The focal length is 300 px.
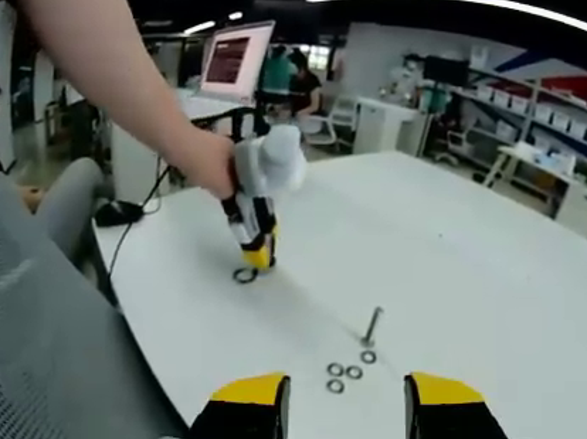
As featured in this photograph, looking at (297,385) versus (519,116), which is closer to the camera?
(297,385)

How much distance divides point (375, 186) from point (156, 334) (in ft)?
2.225

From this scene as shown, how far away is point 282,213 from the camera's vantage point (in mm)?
620

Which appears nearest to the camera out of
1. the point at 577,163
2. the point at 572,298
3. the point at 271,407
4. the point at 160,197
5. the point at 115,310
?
the point at 271,407

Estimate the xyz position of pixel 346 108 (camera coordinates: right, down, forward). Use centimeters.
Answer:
(66.0, -147.2, 371.3)

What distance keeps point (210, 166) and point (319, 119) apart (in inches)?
92.51

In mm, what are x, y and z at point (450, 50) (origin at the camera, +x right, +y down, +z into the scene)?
(2655, -3137, 4228)

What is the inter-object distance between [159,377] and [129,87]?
0.959 feet

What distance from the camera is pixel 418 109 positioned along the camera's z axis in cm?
368.9

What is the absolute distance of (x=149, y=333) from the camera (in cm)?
31.8

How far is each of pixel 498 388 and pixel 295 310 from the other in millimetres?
282

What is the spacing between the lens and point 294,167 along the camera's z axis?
0.316 meters

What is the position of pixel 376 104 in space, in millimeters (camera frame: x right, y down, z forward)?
(964, -1422, 3362)

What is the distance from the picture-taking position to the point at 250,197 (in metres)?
0.361

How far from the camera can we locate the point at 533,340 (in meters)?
0.318

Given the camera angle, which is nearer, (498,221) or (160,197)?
(160,197)

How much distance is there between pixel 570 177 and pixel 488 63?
312.0 centimetres

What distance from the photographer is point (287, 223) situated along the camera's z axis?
0.583 metres

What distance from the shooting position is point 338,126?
373.1cm

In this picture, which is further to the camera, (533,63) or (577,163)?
(533,63)

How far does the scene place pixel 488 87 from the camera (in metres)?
3.933

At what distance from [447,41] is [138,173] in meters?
5.280

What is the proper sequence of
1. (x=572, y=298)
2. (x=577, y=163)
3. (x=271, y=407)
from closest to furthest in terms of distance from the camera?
(x=271, y=407) → (x=572, y=298) → (x=577, y=163)
